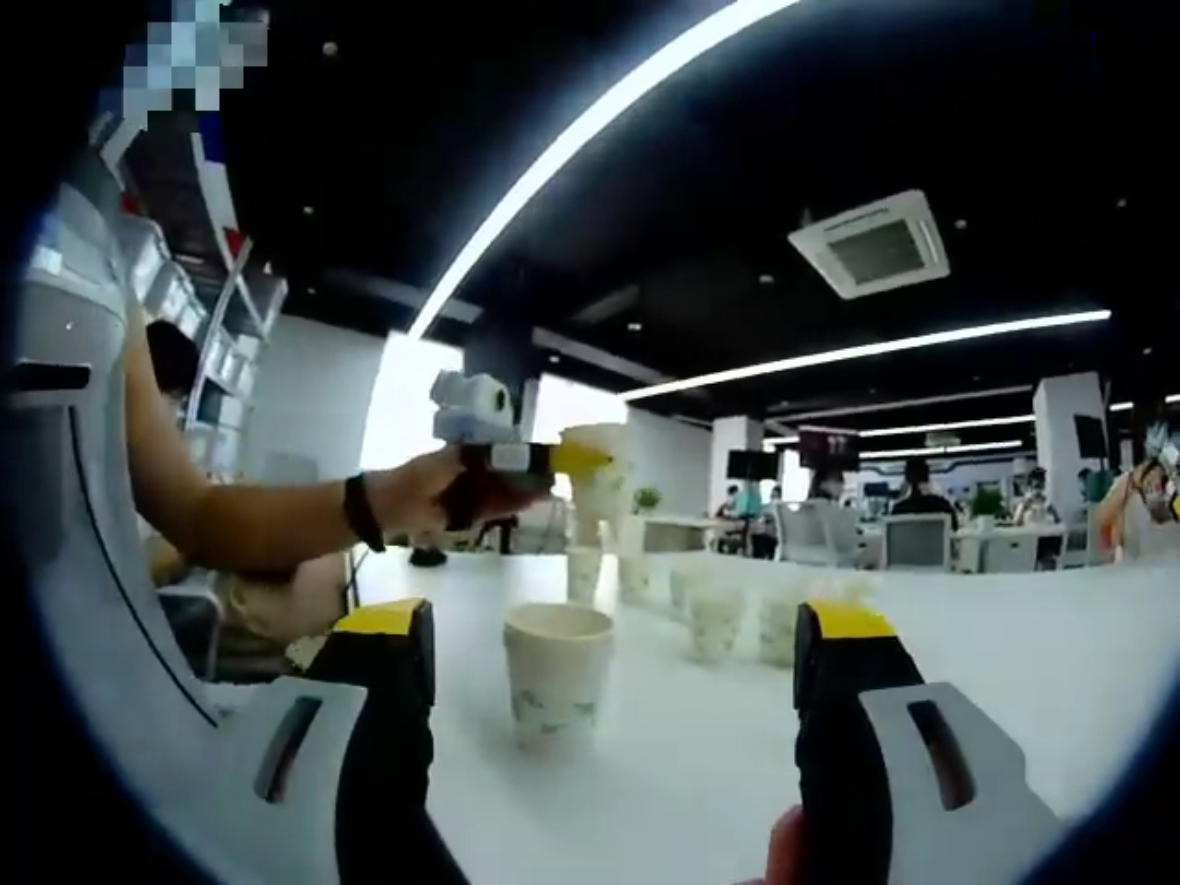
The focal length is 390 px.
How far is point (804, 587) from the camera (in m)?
0.426
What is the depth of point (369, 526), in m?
0.317
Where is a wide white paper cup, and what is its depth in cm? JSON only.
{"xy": [603, 493], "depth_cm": 31.6}
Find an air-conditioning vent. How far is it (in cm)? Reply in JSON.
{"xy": [878, 247], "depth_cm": 179.1}
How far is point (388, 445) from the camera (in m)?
4.412
